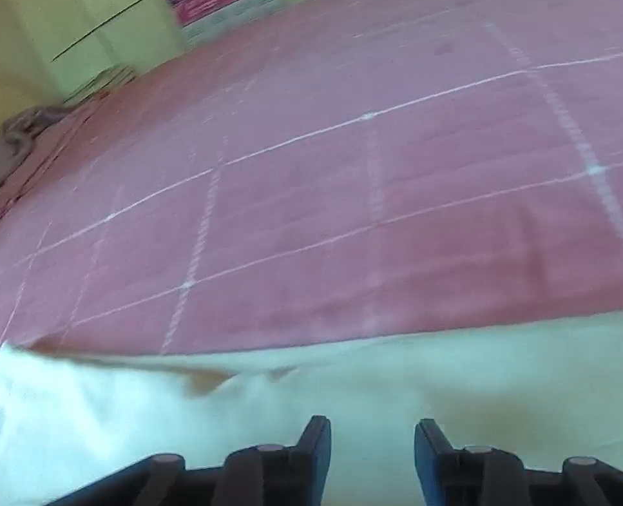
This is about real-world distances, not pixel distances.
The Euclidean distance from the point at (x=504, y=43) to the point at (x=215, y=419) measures 43.2 centimetres.
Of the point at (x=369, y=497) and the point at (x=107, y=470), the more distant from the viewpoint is the point at (x=107, y=470).
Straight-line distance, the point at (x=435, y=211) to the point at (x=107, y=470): 26.0 centimetres.
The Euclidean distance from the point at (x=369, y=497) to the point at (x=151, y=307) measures 25.0 centimetres.
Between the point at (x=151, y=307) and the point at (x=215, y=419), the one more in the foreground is the point at (x=215, y=419).
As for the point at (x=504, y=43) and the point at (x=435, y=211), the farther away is the point at (x=504, y=43).
